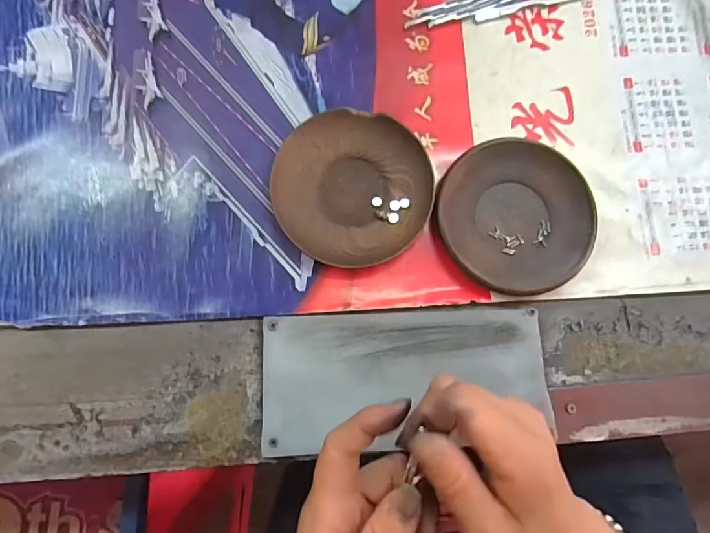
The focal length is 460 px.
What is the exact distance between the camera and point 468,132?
0.357m

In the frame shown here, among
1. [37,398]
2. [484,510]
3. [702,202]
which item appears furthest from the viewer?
[702,202]

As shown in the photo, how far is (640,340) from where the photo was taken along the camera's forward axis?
1.112 feet

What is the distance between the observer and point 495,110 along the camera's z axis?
0.361 metres

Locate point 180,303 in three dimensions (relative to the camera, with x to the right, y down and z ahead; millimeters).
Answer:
(-125, 27, 322)

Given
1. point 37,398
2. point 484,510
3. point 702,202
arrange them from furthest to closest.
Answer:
1. point 702,202
2. point 37,398
3. point 484,510

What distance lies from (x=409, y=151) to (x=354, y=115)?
0.049 m

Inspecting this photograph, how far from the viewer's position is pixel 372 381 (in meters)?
0.313

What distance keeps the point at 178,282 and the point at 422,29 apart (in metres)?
0.273

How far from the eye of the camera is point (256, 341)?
1.066 feet

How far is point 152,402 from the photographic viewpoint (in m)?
0.314

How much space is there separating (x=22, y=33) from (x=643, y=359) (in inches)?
20.76

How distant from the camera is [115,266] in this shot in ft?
1.069

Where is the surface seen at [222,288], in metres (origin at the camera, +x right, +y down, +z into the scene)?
(-0.096, 0.016, 0.326)

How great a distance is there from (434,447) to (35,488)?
1.517 feet

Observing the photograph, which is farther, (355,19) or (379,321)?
(355,19)

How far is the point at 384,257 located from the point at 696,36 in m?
0.321

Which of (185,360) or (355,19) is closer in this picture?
(185,360)

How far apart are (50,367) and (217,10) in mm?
295

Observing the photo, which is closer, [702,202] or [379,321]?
[379,321]

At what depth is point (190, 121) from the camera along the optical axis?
34.5 cm

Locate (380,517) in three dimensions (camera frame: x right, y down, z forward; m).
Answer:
(0.012, 0.124, 0.223)

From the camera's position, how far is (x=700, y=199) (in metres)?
0.357
